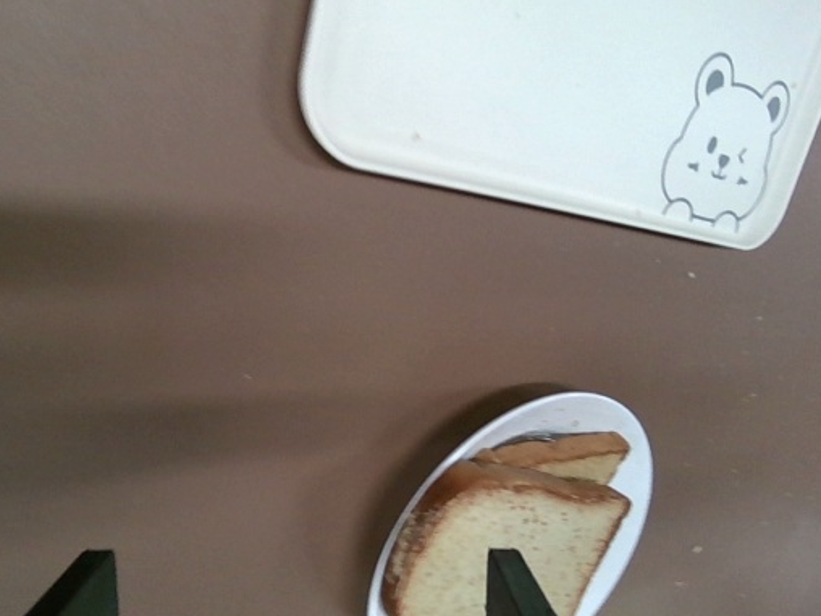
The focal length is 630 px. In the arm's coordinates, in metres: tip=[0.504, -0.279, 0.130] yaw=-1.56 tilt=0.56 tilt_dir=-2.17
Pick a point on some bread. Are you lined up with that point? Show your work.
Bread: pixel (590, 456)
Spot straight below the gripper: (176, 362)
Error right in the picture: about 0.226 m
Error up in the picture: about -0.099 m
Picture right, in the arm's axes = (cos(yaw), sin(yaw)) = (cos(-1.56), sin(-1.56)) = (0.011, -1.000)
Picture up, in the arm's axes = (-sin(yaw), cos(yaw)) = (1.000, 0.011)
Move = error right * picture right + error up * picture up = 0.226 * (0.011, -1.000) + (-0.099) * (1.000, 0.011) = (-0.097, -0.227) m
Target = tip + move = (0.504, -0.279) + (-0.097, -0.227) = (0.407, -0.506) m
Length of the move = sqrt((-0.097)^2 + (-0.227)^2) = 0.247 m
Lined up (within 0.02 m)? 0.247 >= 0.02, so no
